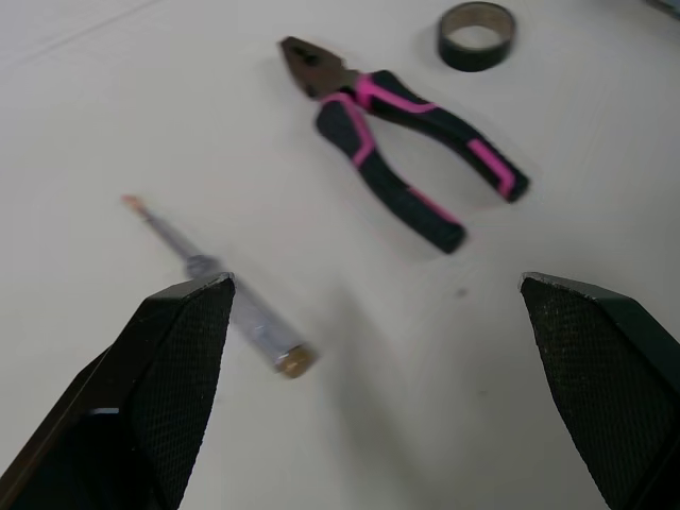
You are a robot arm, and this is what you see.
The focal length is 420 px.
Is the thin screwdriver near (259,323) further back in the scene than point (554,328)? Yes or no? yes
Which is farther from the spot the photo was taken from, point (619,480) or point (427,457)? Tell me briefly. Point (427,457) is deeper.
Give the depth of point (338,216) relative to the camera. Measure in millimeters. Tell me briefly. Maybe 191 mm.
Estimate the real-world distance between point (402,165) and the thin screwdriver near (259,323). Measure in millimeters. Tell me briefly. approx 98 mm
